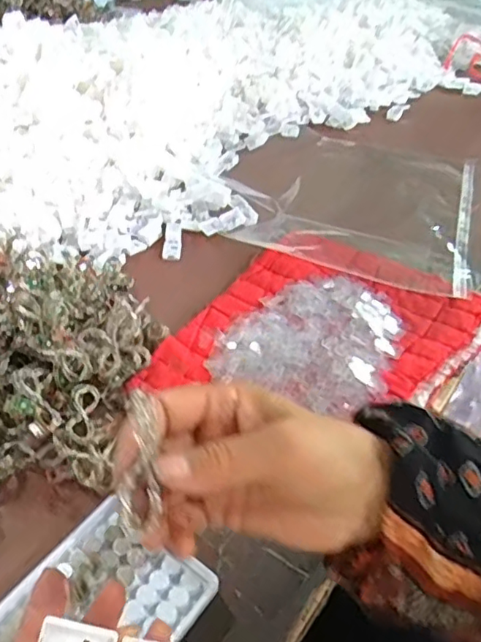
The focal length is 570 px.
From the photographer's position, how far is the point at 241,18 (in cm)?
94.6

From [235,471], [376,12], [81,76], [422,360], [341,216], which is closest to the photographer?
[235,471]

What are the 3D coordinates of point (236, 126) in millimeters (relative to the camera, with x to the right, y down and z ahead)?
(-6, -277, 814)

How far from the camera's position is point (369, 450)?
276mm

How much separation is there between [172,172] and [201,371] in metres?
0.316

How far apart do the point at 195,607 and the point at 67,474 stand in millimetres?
131

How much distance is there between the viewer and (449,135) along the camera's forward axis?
1084mm

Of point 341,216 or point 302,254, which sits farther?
point 341,216

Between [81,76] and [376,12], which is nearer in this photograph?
[81,76]

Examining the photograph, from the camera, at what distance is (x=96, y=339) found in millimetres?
485

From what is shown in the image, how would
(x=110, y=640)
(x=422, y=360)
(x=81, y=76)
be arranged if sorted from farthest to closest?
(x=81, y=76), (x=422, y=360), (x=110, y=640)

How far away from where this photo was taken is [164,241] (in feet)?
2.088

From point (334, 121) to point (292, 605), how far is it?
0.711m

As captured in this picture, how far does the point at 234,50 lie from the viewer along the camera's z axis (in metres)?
0.887

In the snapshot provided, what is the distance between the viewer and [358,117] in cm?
87.8

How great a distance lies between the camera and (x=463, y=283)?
0.605m

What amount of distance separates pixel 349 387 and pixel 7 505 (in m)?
0.282

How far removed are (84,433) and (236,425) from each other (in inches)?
8.43

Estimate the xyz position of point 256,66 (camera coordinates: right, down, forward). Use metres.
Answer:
(0.025, -0.399, 0.897)

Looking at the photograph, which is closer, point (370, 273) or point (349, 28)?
point (370, 273)

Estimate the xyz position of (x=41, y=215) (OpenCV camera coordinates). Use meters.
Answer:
(-0.217, -0.115, 0.609)

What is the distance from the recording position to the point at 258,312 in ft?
1.817

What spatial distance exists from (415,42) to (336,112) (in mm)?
335
